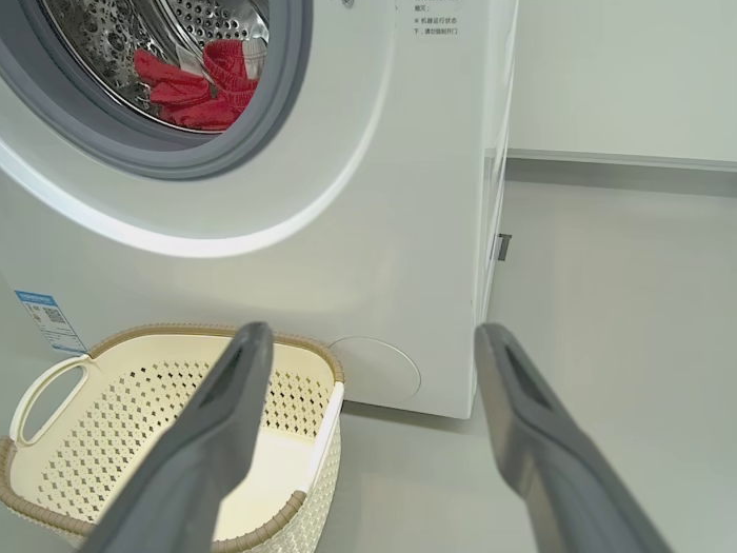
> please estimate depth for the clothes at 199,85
I'd estimate 53.7 centimeters.
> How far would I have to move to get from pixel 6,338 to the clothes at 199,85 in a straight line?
Estimated: 54.7 centimeters.
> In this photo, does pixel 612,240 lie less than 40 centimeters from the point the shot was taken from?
nope
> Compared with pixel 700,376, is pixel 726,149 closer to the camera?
nope
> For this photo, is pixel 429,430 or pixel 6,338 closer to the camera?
Closer: pixel 429,430
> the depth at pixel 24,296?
The depth is 63.0 centimeters.
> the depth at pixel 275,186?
Roughly 47.2 centimeters.
